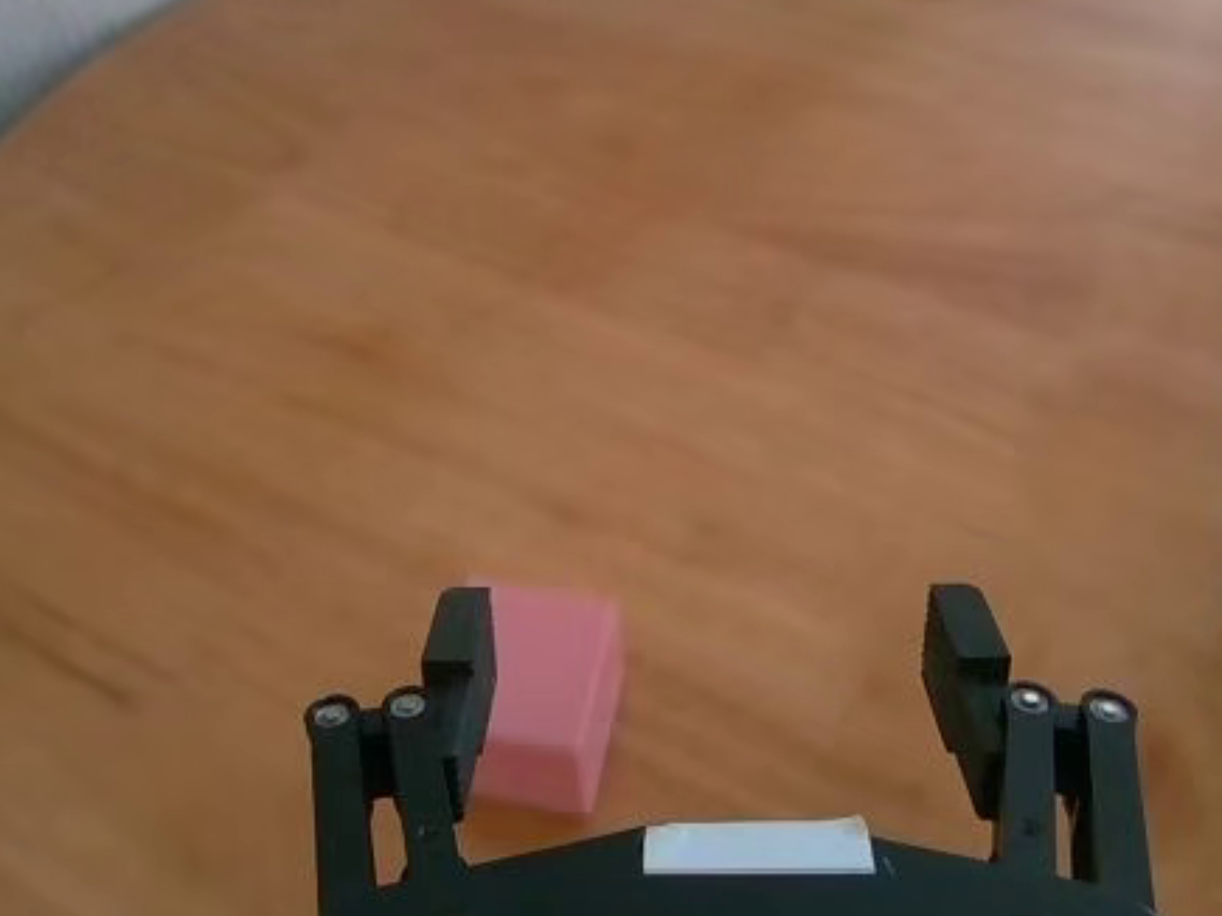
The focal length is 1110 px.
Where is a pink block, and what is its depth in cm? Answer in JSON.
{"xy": [557, 639], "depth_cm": 20.4}
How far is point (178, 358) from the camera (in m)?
0.299
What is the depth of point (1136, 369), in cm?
28.6
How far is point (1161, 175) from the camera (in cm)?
34.0
